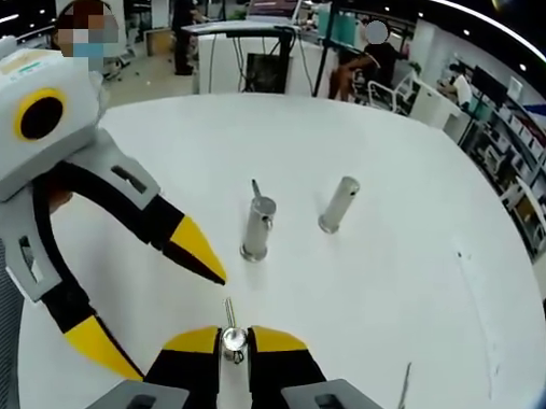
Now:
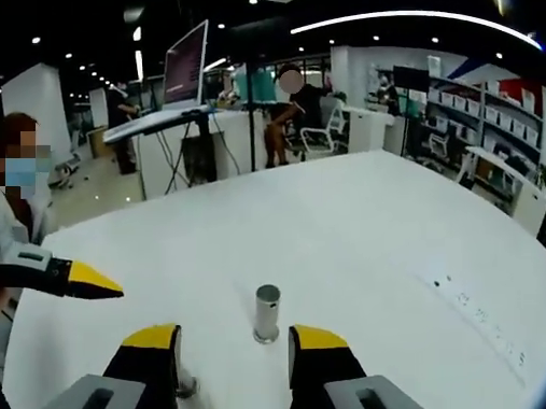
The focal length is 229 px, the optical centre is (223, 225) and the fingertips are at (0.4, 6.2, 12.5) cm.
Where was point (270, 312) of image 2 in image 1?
[346, 200]
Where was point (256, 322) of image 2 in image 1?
[327, 209]
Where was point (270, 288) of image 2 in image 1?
[354, 182]
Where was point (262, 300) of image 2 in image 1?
[347, 188]
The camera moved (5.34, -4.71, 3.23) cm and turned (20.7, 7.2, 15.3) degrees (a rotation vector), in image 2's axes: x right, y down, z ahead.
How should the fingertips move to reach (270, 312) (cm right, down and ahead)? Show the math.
Match in image 1: (346, 200)
Lens distortion: too large to triangulate
Depth by eye: about 17.3 cm
Right of the camera: about 3.8 cm
Down from the camera: about 7.0 cm
From the fingertips = (right, down, depth) - fingertips = (3.8, 7.0, 17.3) - (0.4, 6.2, 12.5) = (3.4, 0.8, 4.8) cm
Is that point where the fingertips would close? no
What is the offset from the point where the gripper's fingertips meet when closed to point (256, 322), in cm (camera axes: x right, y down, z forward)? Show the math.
Match in image 1: (327, 209)
Lens distortion: too large to triangulate
Depth by eye: about 19.1 cm
Right of the camera: about 3.0 cm
Down from the camera: about 8.7 cm
From the fingertips = (right, down, depth) - fingertips = (3.0, 8.7, 19.1) - (0.4, 6.2, 12.5) = (2.6, 2.5, 6.6) cm
Is that point where the fingertips would close? no
